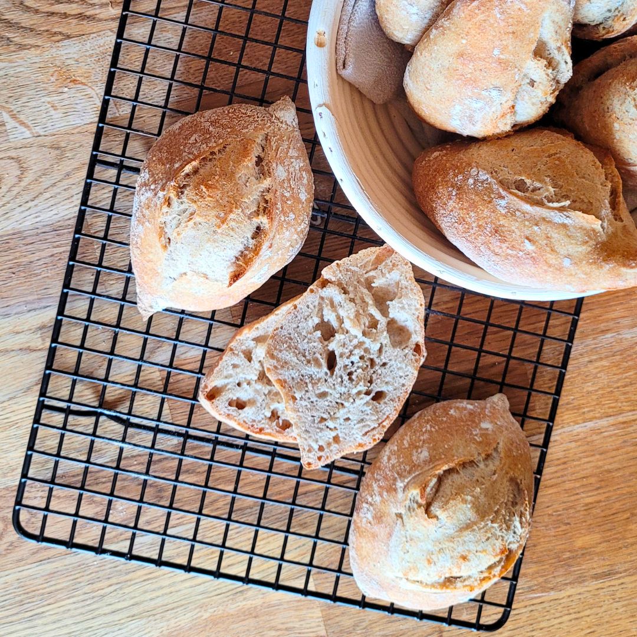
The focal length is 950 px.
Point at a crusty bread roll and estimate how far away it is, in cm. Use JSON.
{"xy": [348, 353], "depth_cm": 48.2}
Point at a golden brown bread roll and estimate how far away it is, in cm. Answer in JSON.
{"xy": [220, 206], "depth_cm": 43.7}
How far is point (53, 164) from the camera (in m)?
0.502
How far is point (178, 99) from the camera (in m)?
0.495
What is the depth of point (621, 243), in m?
0.380
